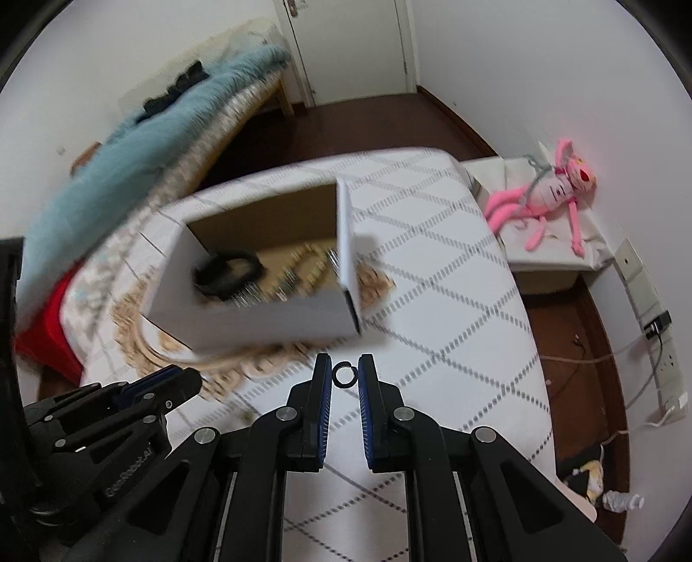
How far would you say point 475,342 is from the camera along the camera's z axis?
19.0 centimetres

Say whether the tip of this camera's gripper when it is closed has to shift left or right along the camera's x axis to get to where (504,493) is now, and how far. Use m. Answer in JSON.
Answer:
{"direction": "right", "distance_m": 0.034}

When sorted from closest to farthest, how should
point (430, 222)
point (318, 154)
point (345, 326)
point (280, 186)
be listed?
point (345, 326), point (430, 222), point (280, 186), point (318, 154)

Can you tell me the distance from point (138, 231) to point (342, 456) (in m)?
0.560

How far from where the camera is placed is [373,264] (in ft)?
0.817

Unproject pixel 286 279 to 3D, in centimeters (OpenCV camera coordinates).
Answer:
(-5.6, -1.4, 25.1)

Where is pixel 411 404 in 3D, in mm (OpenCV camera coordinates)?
(48, 80, 176)

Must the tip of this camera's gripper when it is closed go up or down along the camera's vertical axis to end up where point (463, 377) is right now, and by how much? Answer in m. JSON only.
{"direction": "down", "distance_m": 0.026}

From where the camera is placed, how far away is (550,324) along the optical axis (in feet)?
1.889

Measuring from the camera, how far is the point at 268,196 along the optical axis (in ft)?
0.748

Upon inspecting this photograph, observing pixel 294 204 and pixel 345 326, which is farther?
pixel 294 204

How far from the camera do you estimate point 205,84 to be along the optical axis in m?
0.744

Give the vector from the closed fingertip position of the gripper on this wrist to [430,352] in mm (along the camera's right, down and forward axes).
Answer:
(65, 8, 65)

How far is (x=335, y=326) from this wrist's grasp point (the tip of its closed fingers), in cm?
6.7

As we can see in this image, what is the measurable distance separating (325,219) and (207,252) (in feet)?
0.473

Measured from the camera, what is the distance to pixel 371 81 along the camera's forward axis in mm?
1605

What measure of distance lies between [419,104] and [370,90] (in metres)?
0.448

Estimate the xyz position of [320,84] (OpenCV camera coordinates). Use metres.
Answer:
(-0.191, -1.648, 1.612)

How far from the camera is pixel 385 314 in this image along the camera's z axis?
219 mm

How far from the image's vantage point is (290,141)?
4.686ft

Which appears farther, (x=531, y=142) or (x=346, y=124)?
(x=346, y=124)

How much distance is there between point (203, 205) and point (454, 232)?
1.235 feet

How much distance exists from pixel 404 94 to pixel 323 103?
2.209 feet

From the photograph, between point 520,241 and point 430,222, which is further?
point 520,241

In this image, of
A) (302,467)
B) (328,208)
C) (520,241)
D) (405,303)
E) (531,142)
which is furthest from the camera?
(531,142)

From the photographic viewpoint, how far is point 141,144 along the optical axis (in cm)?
41.8

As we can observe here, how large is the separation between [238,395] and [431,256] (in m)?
0.214
